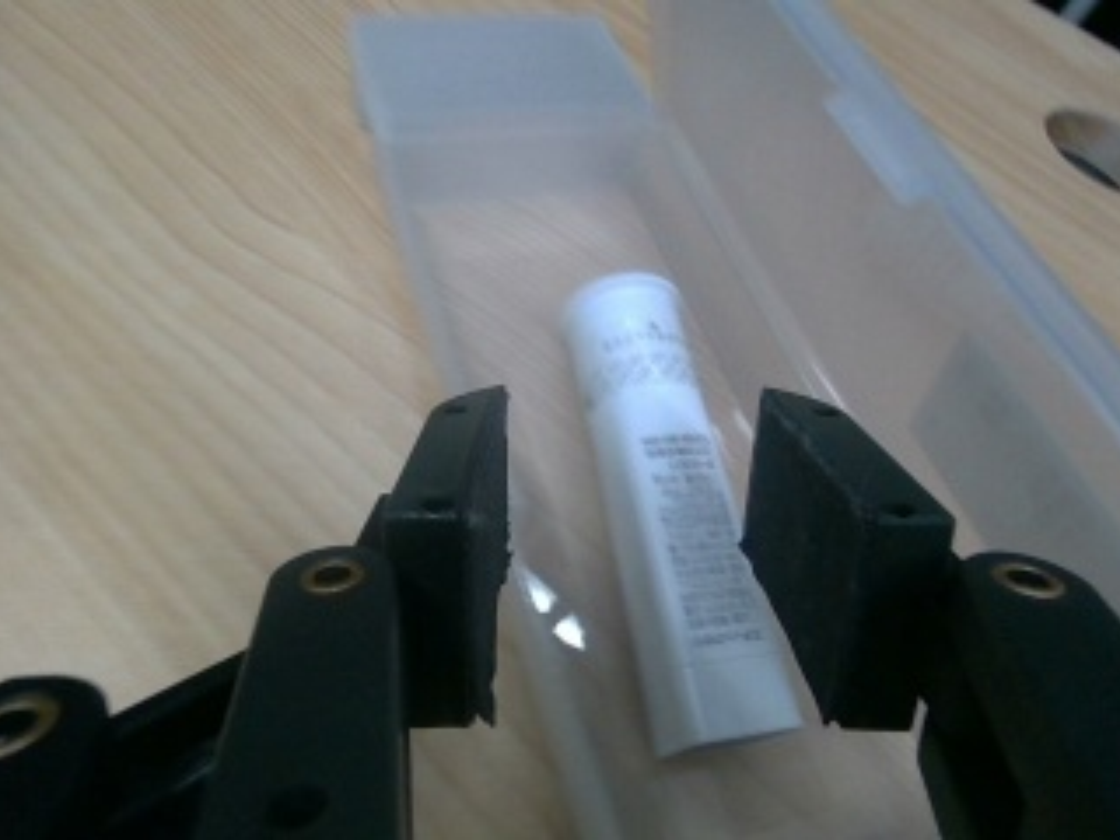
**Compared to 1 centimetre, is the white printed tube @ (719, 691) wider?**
yes

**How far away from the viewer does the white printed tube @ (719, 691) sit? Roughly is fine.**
13 centimetres

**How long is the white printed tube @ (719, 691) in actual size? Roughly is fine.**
10 centimetres

